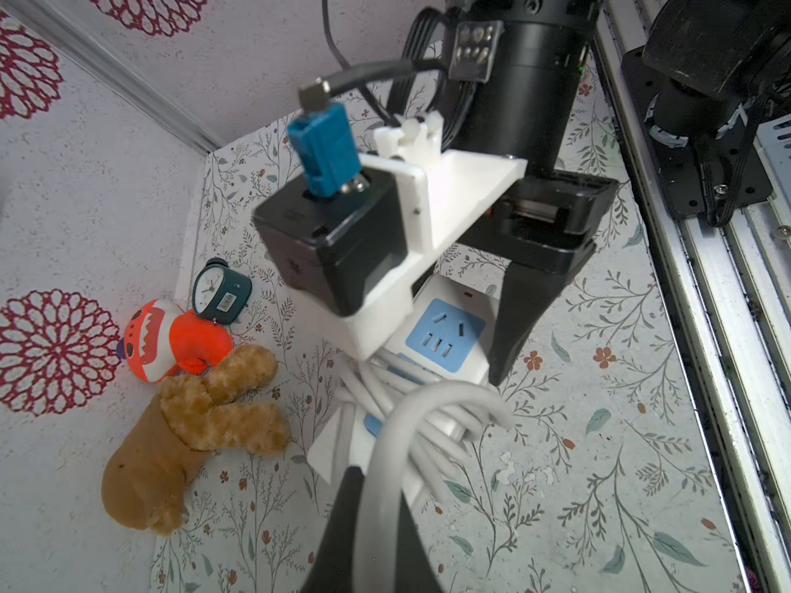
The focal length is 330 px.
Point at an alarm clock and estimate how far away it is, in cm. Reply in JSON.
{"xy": [221, 287], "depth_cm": 52.7}
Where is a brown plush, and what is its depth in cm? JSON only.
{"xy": [192, 421], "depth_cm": 43.0}
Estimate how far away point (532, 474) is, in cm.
33.0
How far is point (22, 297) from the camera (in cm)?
45.3
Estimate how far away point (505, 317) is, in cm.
15.0
